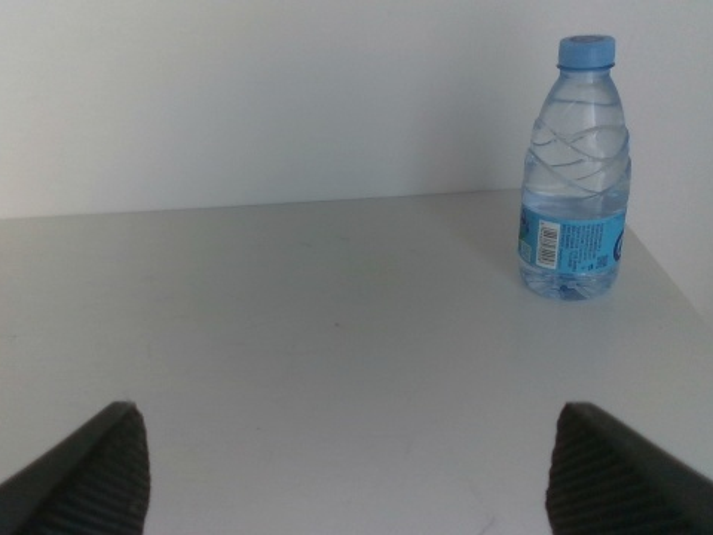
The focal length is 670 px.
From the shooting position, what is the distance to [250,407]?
0.376 metres

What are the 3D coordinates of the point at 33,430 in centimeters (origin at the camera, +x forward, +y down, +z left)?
(36.6, 9.1, 18.1)

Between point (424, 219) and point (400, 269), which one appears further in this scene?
point (424, 219)

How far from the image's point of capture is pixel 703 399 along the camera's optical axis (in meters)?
0.371

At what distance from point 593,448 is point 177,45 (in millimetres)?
544

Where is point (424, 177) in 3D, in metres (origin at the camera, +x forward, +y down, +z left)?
(0.641, -0.085, -0.063)

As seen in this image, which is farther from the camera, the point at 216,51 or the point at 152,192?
the point at 152,192

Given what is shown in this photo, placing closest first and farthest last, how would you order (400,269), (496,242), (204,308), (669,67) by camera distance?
(204,308)
(400,269)
(496,242)
(669,67)

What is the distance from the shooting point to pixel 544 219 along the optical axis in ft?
1.414

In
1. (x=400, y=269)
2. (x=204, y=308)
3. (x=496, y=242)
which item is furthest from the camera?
(x=496, y=242)

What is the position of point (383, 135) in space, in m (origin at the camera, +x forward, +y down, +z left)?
(0.617, -0.120, -0.025)

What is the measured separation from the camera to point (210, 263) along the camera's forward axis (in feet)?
1.783

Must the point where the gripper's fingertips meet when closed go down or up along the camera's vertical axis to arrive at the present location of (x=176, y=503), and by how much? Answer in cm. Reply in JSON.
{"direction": "down", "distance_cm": 8.0}

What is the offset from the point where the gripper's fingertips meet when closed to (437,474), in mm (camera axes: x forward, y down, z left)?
(208, 67, -40)

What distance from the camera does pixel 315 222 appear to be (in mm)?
610

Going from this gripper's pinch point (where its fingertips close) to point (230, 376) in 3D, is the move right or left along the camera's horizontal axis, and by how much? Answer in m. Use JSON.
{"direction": "left", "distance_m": 0.075}

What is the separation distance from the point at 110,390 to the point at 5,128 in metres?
0.335

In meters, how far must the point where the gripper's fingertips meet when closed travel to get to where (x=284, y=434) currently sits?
0.246

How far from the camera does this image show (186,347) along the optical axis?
0.433 meters

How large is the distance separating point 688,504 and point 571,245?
0.358 metres

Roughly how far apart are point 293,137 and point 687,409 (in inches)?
15.35

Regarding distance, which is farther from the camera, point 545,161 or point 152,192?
point 152,192

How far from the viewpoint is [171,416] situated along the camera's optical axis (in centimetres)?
37.1

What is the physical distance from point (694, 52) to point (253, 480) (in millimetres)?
509

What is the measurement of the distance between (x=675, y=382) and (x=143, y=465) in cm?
34.5

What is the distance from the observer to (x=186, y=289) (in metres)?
0.505

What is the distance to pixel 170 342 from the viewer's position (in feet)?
1.441
